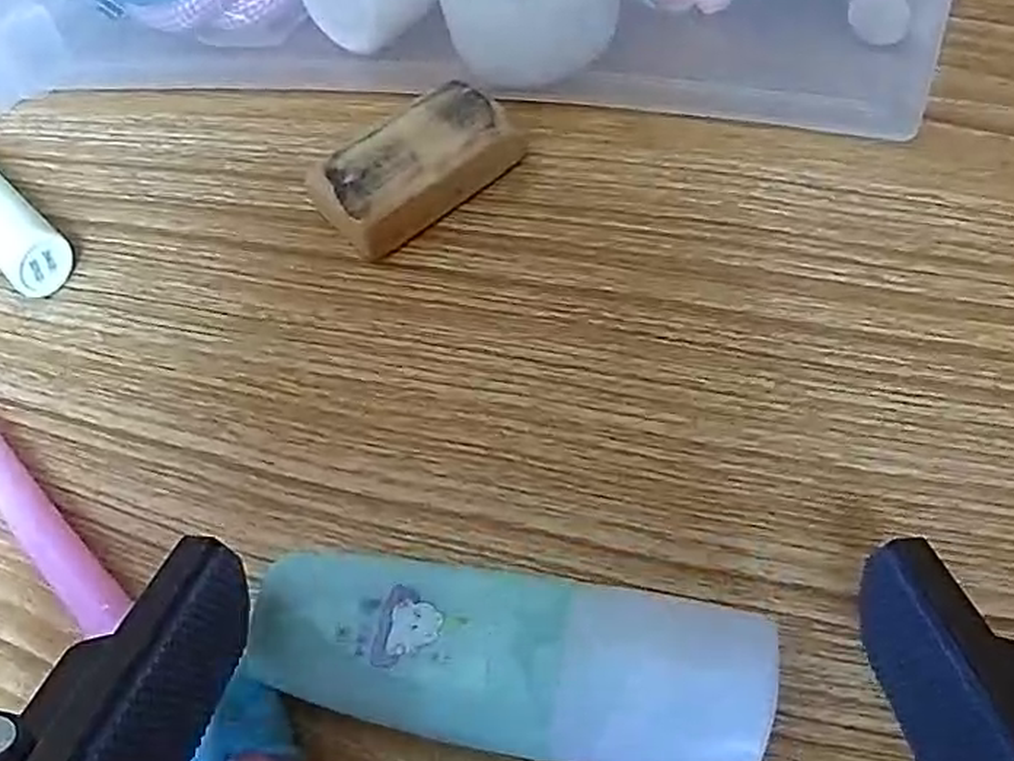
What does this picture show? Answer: Two dark gripper fingers are over a wood-grain surface with a green and white object bearing a small cartoon, a tan block with dark smudges, pink and white stick-like items, and a translucent plastic container at the top.
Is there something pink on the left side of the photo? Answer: Yes, a pink stick-like object.
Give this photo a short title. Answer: Gripper above a cluttered wooden table
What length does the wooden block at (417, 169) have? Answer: 0.041 meters.
